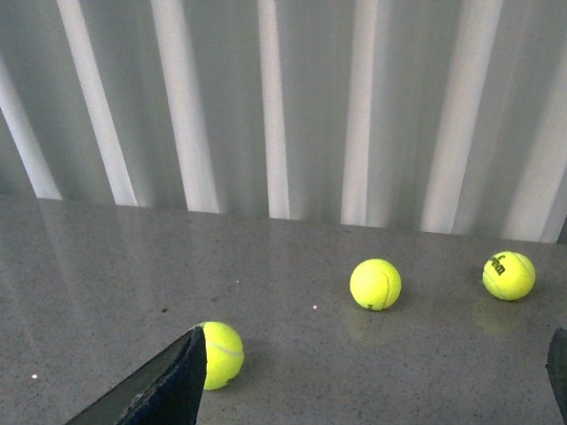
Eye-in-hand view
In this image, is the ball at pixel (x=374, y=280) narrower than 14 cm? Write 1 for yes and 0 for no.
1
